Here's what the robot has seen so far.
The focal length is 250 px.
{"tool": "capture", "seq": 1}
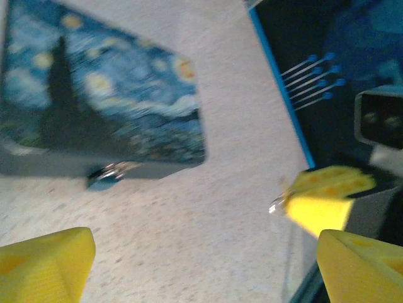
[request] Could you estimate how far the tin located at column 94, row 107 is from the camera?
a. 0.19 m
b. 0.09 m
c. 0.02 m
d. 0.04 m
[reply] a.
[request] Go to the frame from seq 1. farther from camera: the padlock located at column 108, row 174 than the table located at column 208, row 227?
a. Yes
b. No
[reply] b.
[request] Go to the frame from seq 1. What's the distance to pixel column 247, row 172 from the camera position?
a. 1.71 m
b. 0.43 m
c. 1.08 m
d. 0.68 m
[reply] b.
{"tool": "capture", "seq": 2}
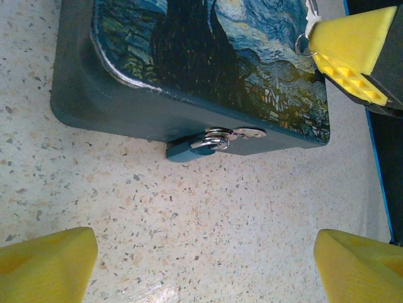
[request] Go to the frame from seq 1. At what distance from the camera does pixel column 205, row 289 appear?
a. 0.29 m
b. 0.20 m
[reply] a.
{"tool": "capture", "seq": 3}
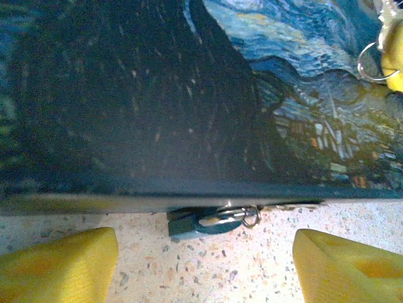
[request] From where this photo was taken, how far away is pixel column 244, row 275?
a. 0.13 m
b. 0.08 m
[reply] a.
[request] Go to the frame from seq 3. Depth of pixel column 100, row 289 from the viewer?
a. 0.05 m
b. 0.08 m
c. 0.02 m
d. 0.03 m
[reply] b.
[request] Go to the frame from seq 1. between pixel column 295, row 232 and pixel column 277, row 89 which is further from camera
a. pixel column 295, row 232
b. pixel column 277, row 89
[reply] b.
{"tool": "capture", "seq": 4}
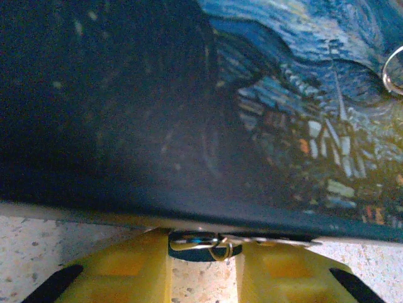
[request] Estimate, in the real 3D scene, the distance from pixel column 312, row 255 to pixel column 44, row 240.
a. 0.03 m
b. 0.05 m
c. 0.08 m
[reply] c.
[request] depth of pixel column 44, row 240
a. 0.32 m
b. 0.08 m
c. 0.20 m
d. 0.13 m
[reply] b.
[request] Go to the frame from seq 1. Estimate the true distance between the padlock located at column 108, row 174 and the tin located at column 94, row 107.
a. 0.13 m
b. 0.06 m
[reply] b.
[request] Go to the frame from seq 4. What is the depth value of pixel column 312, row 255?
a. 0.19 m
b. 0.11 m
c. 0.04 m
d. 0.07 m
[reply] d.
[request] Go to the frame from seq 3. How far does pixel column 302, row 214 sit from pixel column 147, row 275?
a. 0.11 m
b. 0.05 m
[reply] a.
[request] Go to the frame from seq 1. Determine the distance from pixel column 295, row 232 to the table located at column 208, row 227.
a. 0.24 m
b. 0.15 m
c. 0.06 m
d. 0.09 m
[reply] a.
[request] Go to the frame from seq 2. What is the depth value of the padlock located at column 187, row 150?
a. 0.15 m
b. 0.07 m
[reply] a.
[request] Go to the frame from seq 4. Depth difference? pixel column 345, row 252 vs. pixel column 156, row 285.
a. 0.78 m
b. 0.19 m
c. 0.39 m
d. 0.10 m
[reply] d.
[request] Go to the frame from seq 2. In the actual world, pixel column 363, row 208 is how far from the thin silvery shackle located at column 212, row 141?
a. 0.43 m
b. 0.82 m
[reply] a.
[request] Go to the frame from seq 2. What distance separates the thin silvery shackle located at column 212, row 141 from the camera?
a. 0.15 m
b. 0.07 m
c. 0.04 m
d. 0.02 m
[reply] a.
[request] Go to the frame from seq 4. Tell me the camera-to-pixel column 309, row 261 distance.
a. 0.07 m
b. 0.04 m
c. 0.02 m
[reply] a.
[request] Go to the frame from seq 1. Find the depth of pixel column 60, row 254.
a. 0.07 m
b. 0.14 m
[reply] a.
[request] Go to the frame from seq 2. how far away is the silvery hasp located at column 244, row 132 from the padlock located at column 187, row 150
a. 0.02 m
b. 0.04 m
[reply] b.
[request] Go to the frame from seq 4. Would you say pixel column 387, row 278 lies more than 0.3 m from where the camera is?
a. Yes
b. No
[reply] b.
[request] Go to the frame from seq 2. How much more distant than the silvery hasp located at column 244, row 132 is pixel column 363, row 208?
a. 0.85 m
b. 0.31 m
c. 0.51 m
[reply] b.
